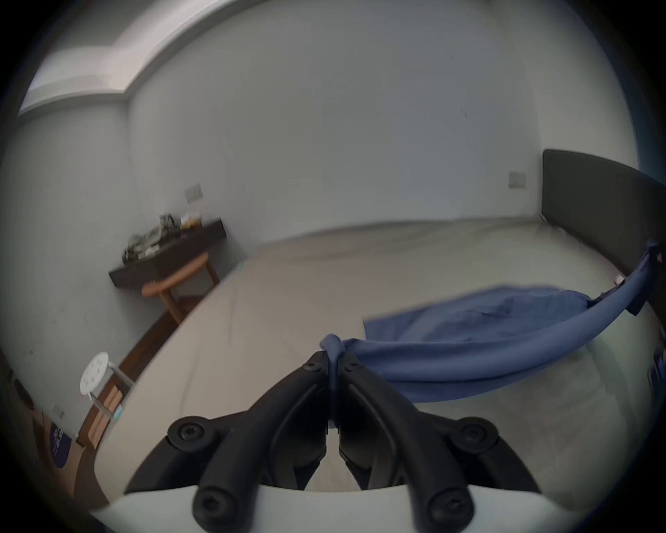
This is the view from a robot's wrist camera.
How far would I have to move to get from the spot at pixel (317, 119) to the spot at pixel (191, 411) in a straight line in millimetres? Leave out the unit.
1271
What is the distance between the camera and the spot at pixel (246, 220) in millimetres? Leave out the unit.
1188
depth of the spot at pixel (415, 317)
Measure in millimetres. Leave out the unit.
436
Relative to the camera, is the spot at pixel (317, 119) farther off than the spot at pixel (287, 354)? (Y/N)
Y.
Need to know the nearer one: the spot at pixel (315, 175) or the spot at pixel (433, 236).
spot at pixel (433, 236)
What's the depth to the spot at pixel (191, 411) in millimetres? Leave out the unit.
284
I'd like to know the distance between the spot at pixel (287, 354) and the spot at pixel (415, 317). Measure in millimetres. Leave out the unit.
316
